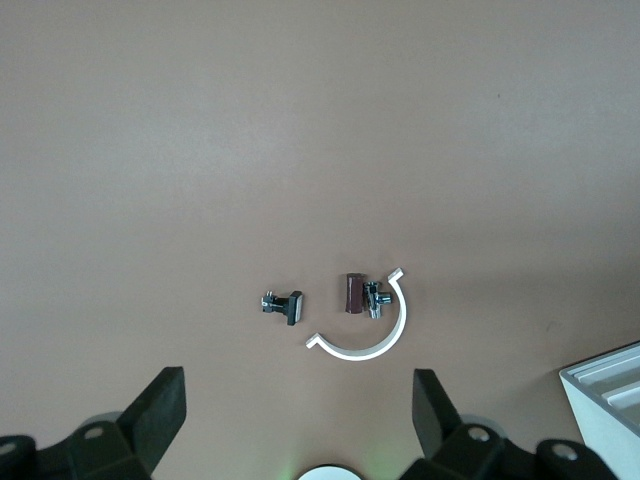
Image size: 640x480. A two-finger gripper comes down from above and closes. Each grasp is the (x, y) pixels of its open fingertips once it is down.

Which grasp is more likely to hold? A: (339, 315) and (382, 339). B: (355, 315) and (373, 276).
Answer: B

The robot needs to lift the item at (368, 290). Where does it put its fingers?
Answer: [[358, 316], [371, 274]]

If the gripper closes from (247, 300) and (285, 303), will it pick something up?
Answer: No

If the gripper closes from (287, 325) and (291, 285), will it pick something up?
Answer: Yes

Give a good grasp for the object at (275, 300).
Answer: [[286, 283], [293, 329]]

